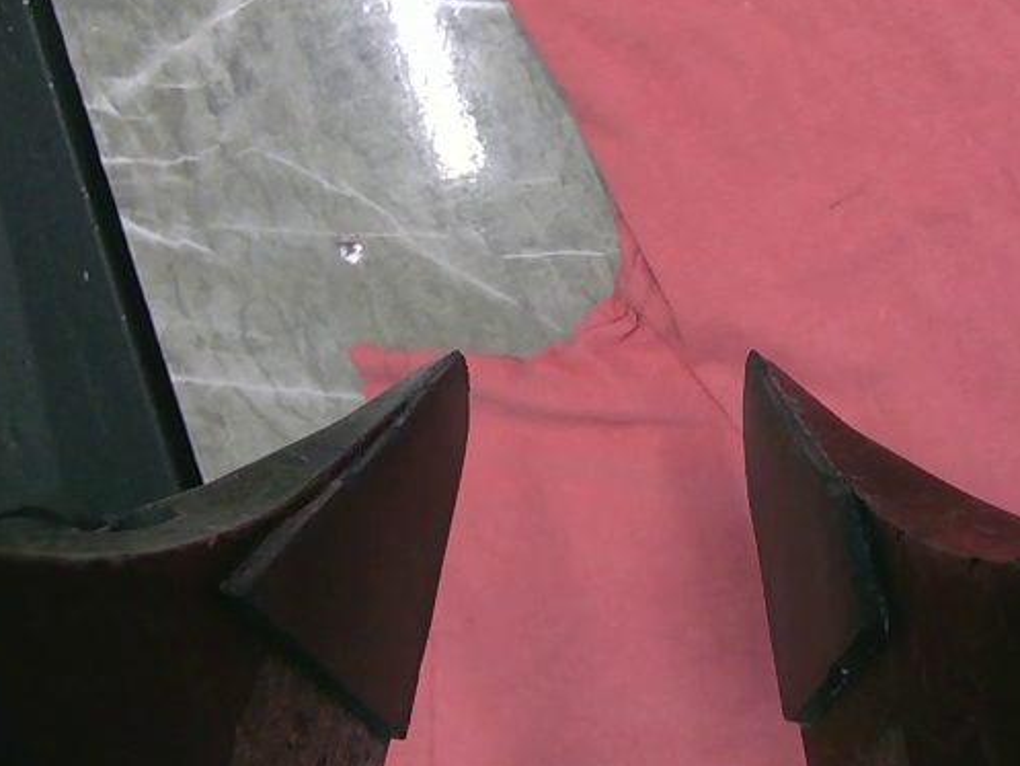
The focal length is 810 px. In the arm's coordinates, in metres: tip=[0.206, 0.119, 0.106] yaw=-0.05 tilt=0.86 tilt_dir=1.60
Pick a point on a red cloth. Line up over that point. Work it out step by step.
Red cloth: at (908, 56)
Spot straight below the gripper: (642, 333)
Offset right in the image ≈ 0.077 m
Offset up in the image ≈ 0.081 m
Image right, in the arm's axes = (cos(yaw), sin(yaw)) = (cos(-0.05), sin(-0.05)) = (0.999, -0.050)
Image up, in the arm's axes = (-sin(yaw), cos(yaw)) = (0.050, 0.999)
Move = offset right × image right + offset up × image up = 0.077 × (0.999, -0.050) + 0.081 × (0.050, 0.999) = (0.081, 0.077) m
Target = tip + move = (0.206, 0.119) + (0.081, 0.077) = (0.287, 0.196) m
Distance to move = √(0.081² + 0.077²) = 0.112 m
Lined up to begin with (within 0.02 m)? 0.112 ≥ 0.02, so no
